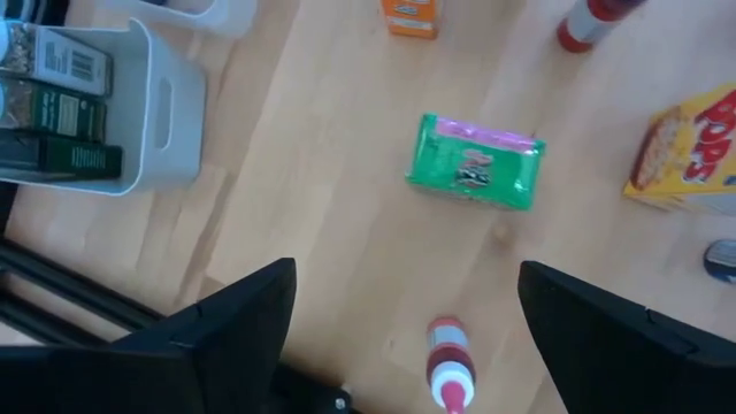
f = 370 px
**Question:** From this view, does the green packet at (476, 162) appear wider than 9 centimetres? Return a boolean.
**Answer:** False

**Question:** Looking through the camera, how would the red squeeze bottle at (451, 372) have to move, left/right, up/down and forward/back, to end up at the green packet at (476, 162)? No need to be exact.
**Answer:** 1 centimetre to the right, then 13 centimetres up, then 4 centimetres back

